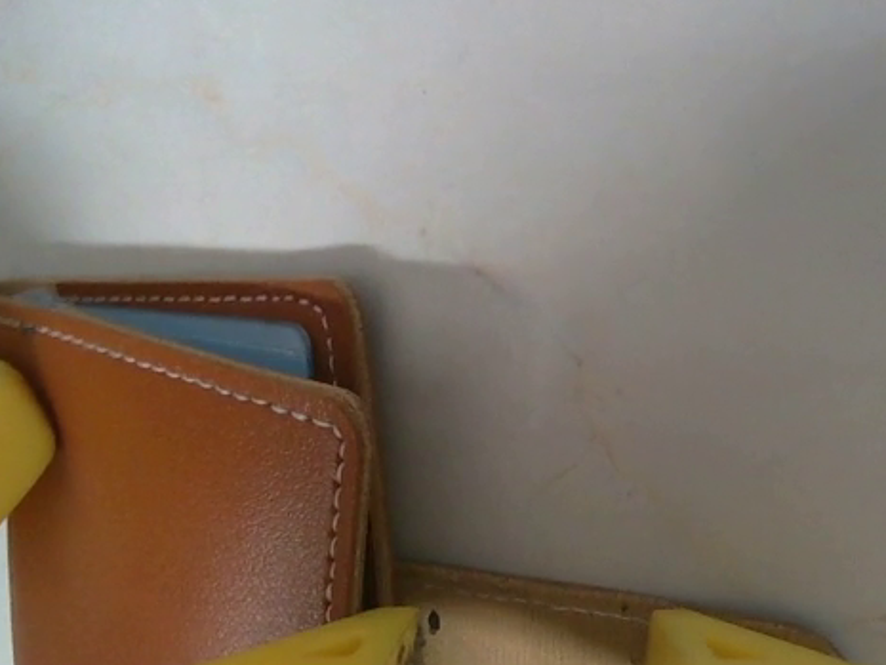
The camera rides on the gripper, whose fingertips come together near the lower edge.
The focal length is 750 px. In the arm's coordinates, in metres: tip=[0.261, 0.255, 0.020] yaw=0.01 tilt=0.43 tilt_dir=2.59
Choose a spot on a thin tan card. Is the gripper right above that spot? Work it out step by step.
Thin tan card: pixel (524, 652)
Spot straight below the gripper: (544, 621)
Error right in the image ≈ -0.002 m
Error up in the image ≈ -0.005 m
Image right, in the arm's axes = (cos(yaw), sin(yaw)) = (cos(0.01), sin(0.01)) = (1.000, 0.010)
Image up, in the arm's axes = (-sin(yaw), cos(yaw)) = (-0.010, 1.000)
Move = error right * image right + error up * image up = -0.002 * (1.000, 0.010) + (-0.005) * (-0.010, 1.000) = (-0.002, -0.005) m
Target = tip + move = (0.261, 0.255) + (-0.002, -0.005) = (0.259, 0.250) m
Distance to move = sqrt((-0.002)^2 + (-0.005)^2) = 0.005 m
Lined up (within 0.02 m)? 0.005 < 0.02, so yes
